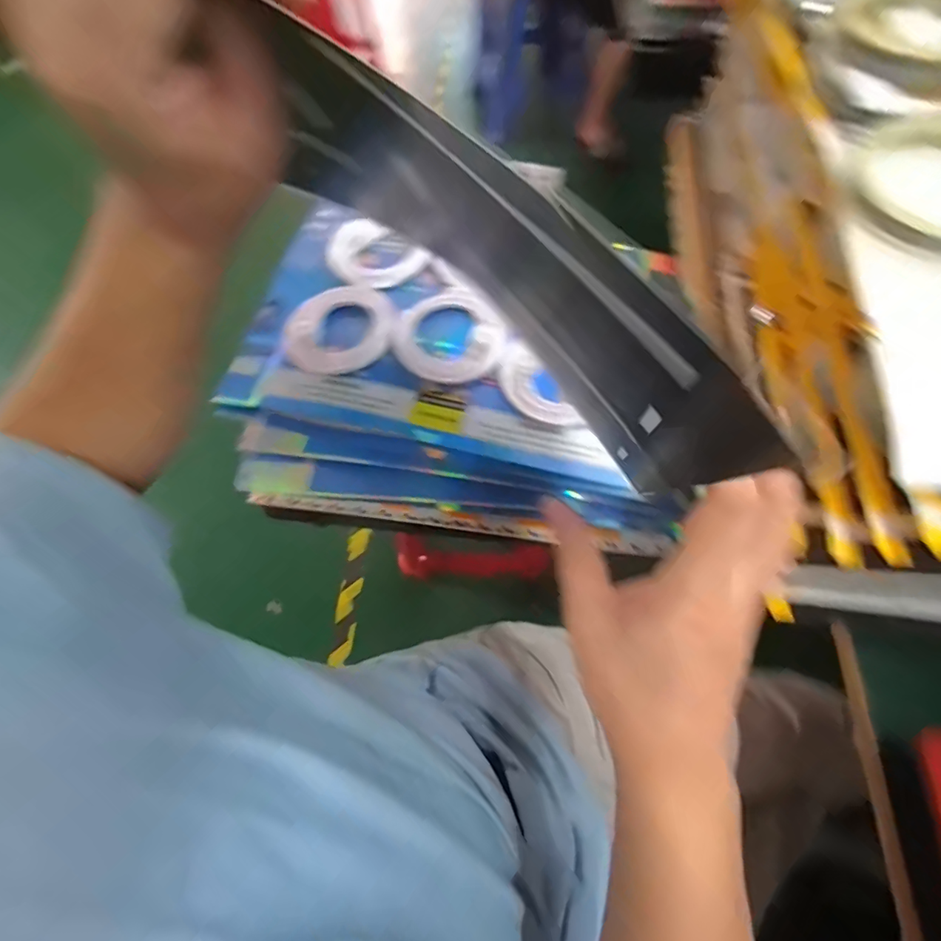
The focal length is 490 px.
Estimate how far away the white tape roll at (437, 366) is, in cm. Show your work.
Edges: (392, 336), (506, 336)
Real span ≈ 13.9 cm
Span in the image = 506 − 392 = 114 px
Distance = focal length × real span ÷ span in the image = 490 × 13.9 ÷ 114 = 59.7 cm
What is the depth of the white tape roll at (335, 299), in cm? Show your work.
Edges: (283, 331), (392, 330)
Real span ≈ 13.5 cm
Span in the image = √((392 − 283)² + (331 − 330)²) = 109 px
Distance = focal length × real span ÷ span in the image = 490 × 13.5 ÷ 109 = 60.7 cm
